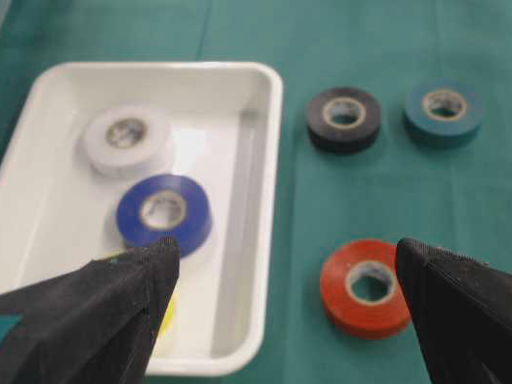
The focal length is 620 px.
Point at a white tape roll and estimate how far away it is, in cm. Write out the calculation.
Position in the image: (127, 142)
Endpoints: (83, 148), (171, 134)
Size in pixels = √((171 − 83)² + (148 − 134)²) = 89 px
True size ≈ 7.9 cm
Depth = focal length × true size / size in pixels = 620 × 7.9 / 89 = 55.0 cm
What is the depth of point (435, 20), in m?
0.642
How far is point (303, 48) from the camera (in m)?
0.627
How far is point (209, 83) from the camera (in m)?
0.559
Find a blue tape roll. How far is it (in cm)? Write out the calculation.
Position in the image: (167, 205)
Endpoints: (119, 203), (211, 222)
Size in pixels = √((211 − 119)² + (222 − 203)²) = 94 px
True size ≈ 7.7 cm
Depth = focal length × true size / size in pixels = 620 × 7.7 / 94 = 50.8 cm
